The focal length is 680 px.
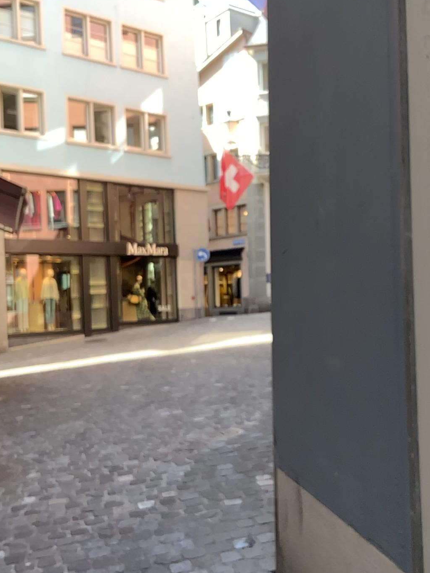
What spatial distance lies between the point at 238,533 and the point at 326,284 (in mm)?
1480

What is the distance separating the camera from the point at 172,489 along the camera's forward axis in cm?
366

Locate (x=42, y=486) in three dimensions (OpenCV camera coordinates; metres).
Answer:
(-0.99, 1.14, 3.92)

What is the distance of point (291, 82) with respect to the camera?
2.25 meters

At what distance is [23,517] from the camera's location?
343cm

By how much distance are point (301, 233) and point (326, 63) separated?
53 cm

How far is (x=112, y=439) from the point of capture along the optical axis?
490 centimetres

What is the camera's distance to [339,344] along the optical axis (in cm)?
191

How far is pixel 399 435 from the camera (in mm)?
1565

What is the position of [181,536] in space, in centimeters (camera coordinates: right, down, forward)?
(-15, 110, 300)

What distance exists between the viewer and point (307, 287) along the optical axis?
2173mm

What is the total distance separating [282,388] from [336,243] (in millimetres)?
732

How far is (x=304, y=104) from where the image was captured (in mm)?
2145

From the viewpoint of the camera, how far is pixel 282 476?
8.19ft

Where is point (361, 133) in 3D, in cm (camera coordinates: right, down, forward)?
(37, -39, 174)
